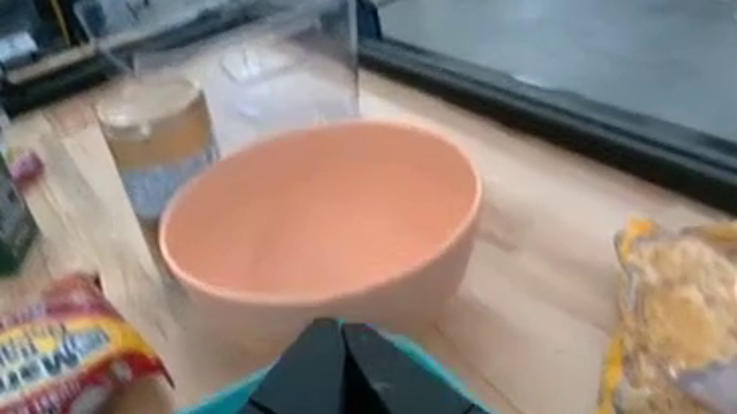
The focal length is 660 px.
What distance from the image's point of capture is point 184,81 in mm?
355

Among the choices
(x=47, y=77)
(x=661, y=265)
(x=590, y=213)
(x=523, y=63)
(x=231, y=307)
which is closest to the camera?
(x=231, y=307)

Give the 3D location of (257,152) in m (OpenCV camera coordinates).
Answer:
(-0.062, -0.030, 0.359)

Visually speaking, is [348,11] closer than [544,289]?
No

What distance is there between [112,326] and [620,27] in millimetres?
3046

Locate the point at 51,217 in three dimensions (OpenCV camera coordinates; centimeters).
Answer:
(-24.3, 0.7, 47.5)

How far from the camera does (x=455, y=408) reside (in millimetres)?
74

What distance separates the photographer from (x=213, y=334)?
1.131 ft

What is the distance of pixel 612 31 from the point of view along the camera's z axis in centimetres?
294.6

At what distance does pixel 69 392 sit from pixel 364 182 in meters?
0.188

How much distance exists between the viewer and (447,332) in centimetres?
32.7

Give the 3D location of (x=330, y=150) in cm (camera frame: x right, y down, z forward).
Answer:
(-2.3, -3.1, 36.8)

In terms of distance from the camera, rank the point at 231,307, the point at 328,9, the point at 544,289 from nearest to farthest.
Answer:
the point at 231,307, the point at 544,289, the point at 328,9

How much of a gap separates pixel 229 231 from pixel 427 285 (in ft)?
0.423

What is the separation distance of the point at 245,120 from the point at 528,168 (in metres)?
0.194

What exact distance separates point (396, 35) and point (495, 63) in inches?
25.33

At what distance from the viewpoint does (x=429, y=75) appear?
553 mm

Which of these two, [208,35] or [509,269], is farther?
[208,35]

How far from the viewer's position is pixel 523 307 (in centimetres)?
33.5

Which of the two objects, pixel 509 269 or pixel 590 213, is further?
pixel 590 213

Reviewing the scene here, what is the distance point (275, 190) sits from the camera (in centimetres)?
36.6

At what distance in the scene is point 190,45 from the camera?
2.402 ft

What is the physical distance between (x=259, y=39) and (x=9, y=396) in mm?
280
